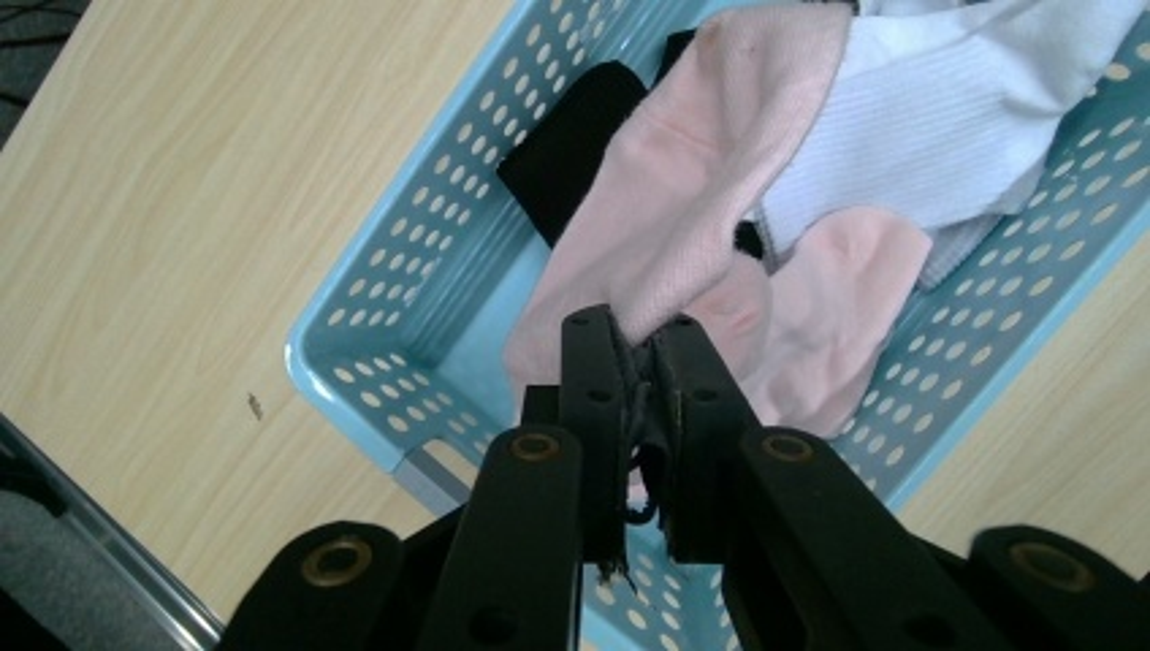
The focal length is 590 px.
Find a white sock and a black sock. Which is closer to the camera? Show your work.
White sock: pixel (934, 109), depth ≈ 22.6 cm
Black sock: pixel (568, 145), depth ≈ 25.4 cm
Comparison: 22.6 < 25.4
Closer to the camera: white sock
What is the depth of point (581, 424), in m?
0.08
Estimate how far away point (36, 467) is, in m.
1.06
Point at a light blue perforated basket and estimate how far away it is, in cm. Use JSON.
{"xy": [394, 318], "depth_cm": 28.5}
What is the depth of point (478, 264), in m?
0.30
